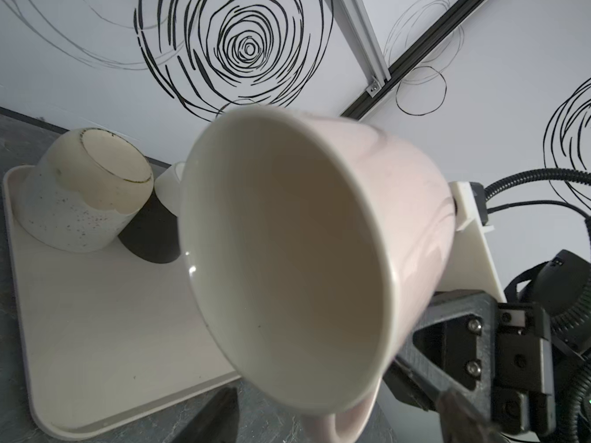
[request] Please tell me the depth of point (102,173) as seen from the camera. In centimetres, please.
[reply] 30.5 centimetres
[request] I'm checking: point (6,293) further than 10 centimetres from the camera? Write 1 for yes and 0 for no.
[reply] 1
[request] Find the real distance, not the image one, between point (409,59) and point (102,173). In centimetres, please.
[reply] 67.1 centimetres
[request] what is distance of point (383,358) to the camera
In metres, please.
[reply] 0.069 metres
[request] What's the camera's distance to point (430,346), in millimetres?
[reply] 166 millimetres
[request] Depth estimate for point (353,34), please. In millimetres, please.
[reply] 574 millimetres
